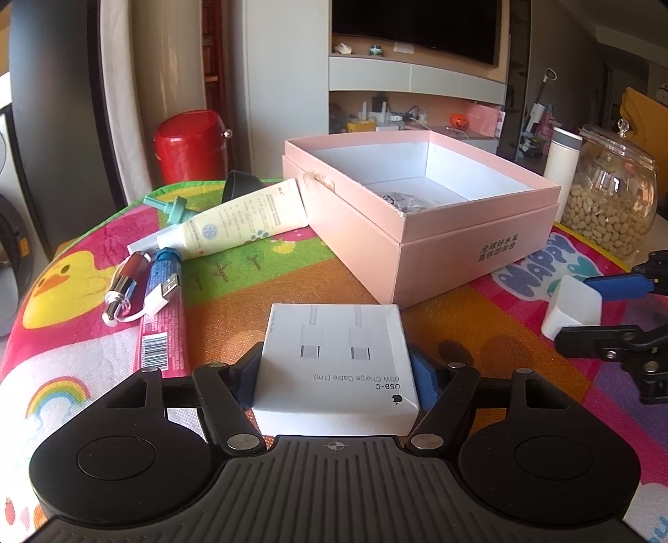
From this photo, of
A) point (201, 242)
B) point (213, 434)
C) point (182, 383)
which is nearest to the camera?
point (213, 434)

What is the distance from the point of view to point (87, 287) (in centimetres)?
20.1

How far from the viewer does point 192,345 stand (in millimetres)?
167

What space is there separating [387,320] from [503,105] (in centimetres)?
284.7

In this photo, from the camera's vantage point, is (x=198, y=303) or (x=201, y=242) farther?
(x=201, y=242)

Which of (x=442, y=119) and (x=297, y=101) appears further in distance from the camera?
(x=442, y=119)

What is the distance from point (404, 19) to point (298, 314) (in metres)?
2.10

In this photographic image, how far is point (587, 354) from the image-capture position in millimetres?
122

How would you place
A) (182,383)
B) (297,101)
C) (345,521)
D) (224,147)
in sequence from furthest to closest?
1. (297,101)
2. (224,147)
3. (182,383)
4. (345,521)

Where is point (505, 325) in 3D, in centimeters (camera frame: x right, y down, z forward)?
(11.2, 3.2, 18.2)

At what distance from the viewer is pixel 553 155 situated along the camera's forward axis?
17.99 inches

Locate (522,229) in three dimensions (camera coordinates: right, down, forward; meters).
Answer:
(0.145, -0.035, 0.210)

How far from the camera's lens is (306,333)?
0.14 m

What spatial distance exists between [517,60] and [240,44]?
7.864ft

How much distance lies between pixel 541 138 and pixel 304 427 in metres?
4.01

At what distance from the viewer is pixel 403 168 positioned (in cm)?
36.7

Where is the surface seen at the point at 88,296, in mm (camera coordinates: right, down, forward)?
(-196, 17, 192)

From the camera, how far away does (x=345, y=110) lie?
181.3 centimetres

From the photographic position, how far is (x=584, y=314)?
13.5 cm

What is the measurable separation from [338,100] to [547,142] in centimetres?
283.1

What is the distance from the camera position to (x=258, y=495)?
0.04 meters

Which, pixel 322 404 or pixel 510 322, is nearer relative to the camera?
pixel 322 404

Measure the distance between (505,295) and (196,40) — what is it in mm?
1366
